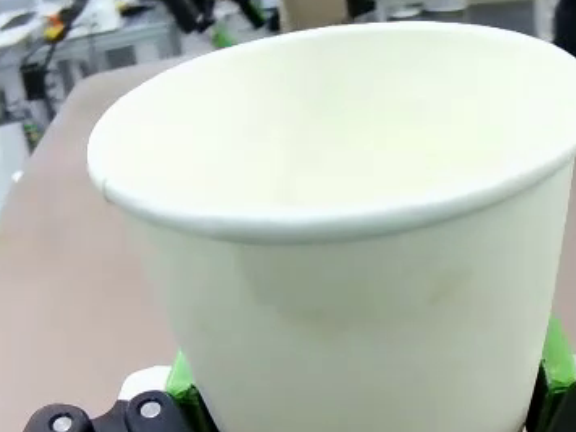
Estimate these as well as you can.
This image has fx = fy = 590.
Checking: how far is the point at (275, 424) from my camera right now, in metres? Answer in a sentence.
The camera sees the point at (275, 424) at a depth of 0.090 metres.
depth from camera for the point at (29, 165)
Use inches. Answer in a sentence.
The point at (29, 165) sits 27.5 inches from the camera.
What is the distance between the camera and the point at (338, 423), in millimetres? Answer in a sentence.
The z-distance from the camera to the point at (338, 423) is 85 millimetres.
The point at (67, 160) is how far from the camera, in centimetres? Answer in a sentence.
The point at (67, 160) is at a depth of 69.2 centimetres.
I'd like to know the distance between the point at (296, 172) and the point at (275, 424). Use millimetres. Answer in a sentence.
The vector from the point at (296, 172) to the point at (275, 424) has a length of 67 millimetres.
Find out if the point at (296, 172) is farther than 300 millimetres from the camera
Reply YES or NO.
NO
